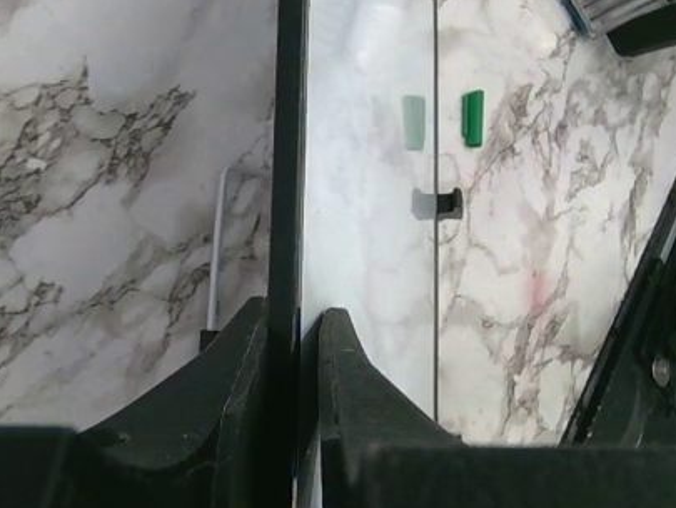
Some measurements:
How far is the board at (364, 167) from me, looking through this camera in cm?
18.9cm
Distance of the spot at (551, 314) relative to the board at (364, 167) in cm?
37.9cm
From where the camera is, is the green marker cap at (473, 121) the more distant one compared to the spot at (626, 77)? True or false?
False
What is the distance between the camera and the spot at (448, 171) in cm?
46.2cm
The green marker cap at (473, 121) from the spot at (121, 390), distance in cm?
30.7cm
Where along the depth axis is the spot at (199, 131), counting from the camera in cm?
34.1cm
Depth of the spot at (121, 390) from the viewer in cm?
30.5cm
